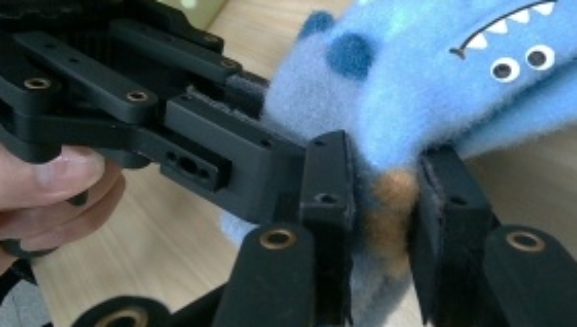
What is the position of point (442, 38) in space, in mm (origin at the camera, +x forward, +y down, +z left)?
(89, -26, -32)

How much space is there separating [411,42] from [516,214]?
78 mm

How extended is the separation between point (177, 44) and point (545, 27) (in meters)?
0.118

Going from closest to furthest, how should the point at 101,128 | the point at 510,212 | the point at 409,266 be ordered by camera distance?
1. the point at 409,266
2. the point at 101,128
3. the point at 510,212

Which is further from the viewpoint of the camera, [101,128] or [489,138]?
[101,128]

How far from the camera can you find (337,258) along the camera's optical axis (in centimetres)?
7.2

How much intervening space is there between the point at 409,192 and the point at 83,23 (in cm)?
12.8

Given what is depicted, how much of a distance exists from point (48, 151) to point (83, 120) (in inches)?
0.56

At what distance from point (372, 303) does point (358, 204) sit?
19mm

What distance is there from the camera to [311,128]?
0.105 metres

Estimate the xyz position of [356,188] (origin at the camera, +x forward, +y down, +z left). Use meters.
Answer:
(0.092, 0.005, -0.014)

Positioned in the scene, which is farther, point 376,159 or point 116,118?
point 116,118

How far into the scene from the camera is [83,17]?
0.506 ft

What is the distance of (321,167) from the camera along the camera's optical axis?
8.3 centimetres

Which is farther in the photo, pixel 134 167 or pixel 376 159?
pixel 134 167

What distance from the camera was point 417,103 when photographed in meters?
0.087

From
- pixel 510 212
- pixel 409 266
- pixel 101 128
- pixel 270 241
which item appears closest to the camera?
pixel 270 241

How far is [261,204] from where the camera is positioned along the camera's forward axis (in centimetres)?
11.5

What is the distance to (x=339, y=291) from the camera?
73 mm

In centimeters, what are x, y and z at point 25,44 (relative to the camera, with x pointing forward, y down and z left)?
(12.5, -3.2, 7.1)

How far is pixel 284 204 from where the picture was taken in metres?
0.088

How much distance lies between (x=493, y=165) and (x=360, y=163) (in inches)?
3.13

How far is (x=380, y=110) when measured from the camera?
91 millimetres
